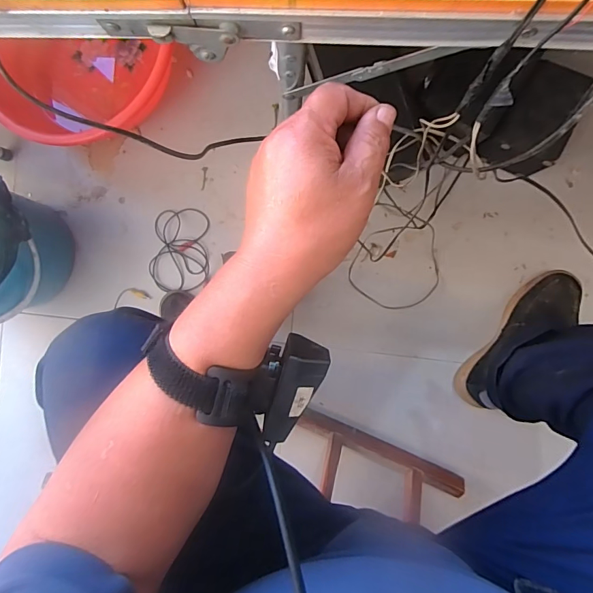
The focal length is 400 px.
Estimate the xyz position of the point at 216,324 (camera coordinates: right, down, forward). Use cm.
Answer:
(-4.7, 1.5, 22.5)

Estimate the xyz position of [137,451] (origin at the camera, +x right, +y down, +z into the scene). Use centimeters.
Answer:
(-9.2, 8.8, 22.6)

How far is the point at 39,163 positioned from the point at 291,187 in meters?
0.780

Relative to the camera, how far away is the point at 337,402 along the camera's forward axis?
76.6 cm

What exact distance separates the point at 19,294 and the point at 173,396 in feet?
1.856

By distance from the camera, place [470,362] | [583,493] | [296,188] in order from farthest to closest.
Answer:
[470,362], [583,493], [296,188]

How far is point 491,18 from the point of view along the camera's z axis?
21.9 centimetres

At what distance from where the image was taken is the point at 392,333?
30.27 inches

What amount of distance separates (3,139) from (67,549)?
79.1 centimetres

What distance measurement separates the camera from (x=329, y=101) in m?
0.222

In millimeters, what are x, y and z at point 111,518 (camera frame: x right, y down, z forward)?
(-106, 125, 225)

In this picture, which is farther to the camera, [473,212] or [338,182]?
[473,212]

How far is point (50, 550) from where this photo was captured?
0.217m

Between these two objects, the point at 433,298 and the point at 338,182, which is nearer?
the point at 338,182

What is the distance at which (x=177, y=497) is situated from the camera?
0.241 meters

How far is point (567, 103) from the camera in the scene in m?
0.617

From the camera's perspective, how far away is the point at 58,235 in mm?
703

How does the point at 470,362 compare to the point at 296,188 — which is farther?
the point at 470,362

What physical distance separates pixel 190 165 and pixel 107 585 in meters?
0.649

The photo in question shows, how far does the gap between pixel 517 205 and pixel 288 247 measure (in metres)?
0.662

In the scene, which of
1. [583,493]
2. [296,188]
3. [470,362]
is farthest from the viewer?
[470,362]

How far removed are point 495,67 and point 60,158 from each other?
0.771 meters

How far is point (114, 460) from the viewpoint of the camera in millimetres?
226
